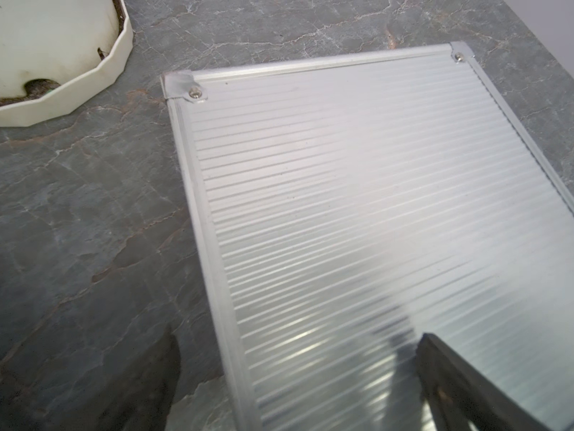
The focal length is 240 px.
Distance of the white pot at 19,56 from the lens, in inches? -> 5.8 inches.
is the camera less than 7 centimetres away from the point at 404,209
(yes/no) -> No.
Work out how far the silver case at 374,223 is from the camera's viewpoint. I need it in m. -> 0.107 metres.
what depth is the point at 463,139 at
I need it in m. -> 0.135 metres.
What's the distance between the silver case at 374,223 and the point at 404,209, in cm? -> 1.9 centimetres.
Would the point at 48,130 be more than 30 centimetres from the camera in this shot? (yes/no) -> No.
